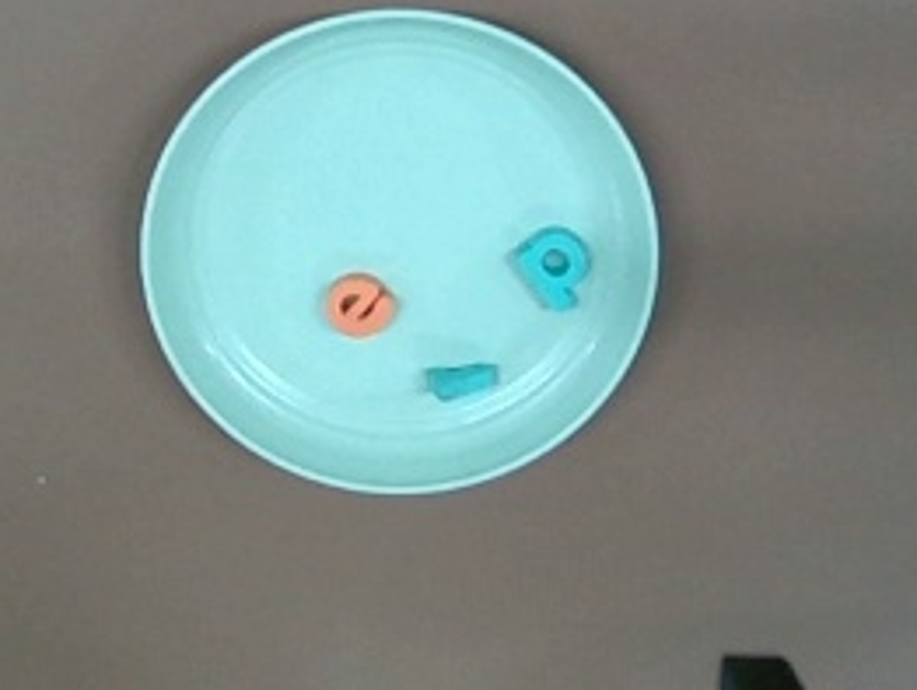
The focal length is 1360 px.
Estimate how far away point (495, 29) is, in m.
0.49
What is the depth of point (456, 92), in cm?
52.0
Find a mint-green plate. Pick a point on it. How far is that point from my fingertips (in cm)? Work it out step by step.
Where the fingertips would meet: at (332, 685), depth ≈ 16.4 cm
Mint-green plate: at (393, 148), depth ≈ 52.8 cm
Forward = object depth − fingertip depth = 52.8 − 16.4 = 36.4 cm
Right of the fingertips ≈ 0.0 cm
Down from the fingertips ≈ -7.6 cm
Straight-line distance = √(forward² + right² + down²) = √(36.4² + 0.0² + (-7.6)²) = 37.2 cm
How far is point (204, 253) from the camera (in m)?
0.54
